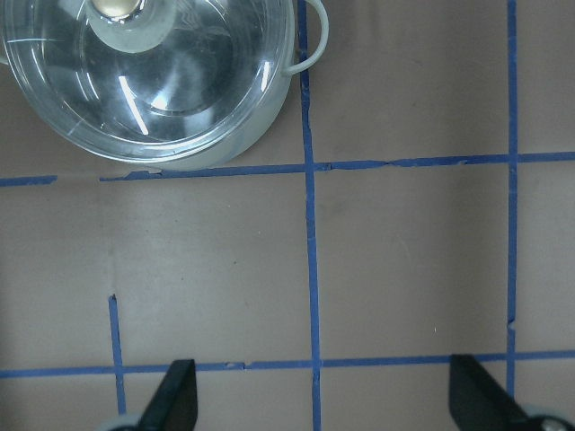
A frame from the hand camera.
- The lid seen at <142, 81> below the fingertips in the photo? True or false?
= False
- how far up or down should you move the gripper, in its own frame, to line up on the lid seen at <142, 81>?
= Up 173 mm
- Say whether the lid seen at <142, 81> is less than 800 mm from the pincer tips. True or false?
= True
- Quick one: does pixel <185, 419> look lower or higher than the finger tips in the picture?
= Lower
